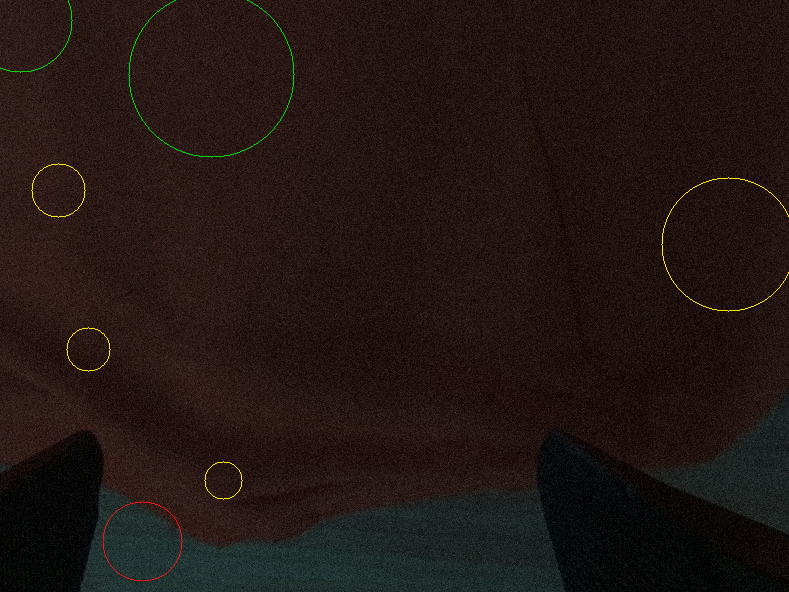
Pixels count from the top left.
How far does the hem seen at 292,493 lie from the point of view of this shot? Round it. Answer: 20 centimeters
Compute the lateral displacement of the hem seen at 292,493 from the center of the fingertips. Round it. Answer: 1 centimeter to the left
